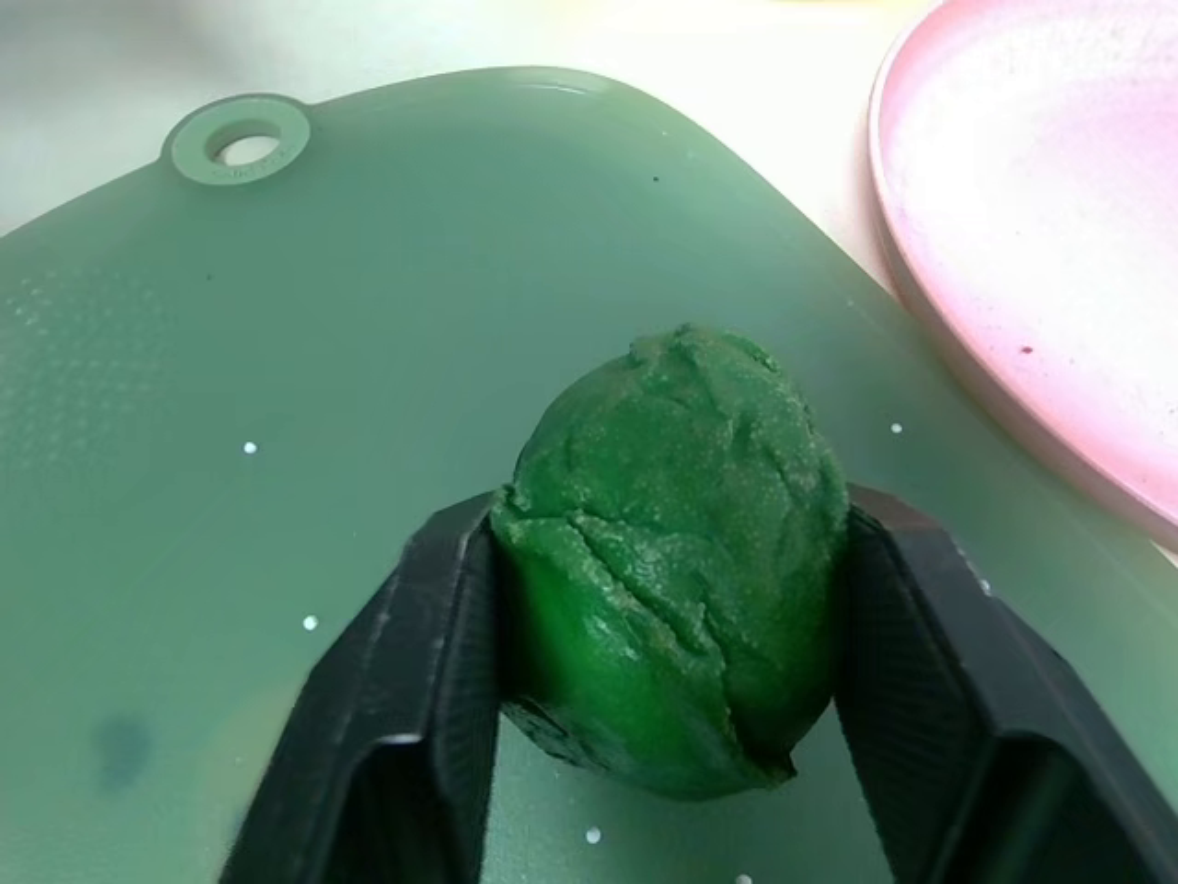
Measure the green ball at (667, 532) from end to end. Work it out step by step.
True size ≈ 5.3 cm
Edges: (649, 788), (683, 327)
Apparent size = √((683 - 649)² + (788 - 327)²) = 462 px
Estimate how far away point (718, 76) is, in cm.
20.9
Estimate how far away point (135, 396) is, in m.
0.16
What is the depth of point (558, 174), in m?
0.19
